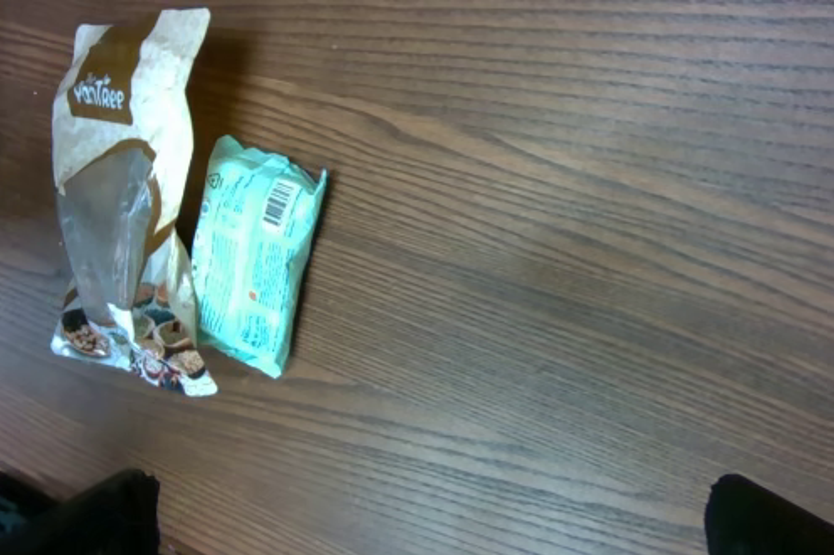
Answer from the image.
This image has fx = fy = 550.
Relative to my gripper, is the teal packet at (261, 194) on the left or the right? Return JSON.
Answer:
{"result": "left"}
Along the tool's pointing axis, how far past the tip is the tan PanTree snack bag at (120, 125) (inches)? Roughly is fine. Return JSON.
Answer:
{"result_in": 9}
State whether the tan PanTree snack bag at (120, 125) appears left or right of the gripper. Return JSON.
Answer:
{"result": "left"}
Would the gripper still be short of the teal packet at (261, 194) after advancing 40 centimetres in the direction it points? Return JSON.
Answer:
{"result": false}
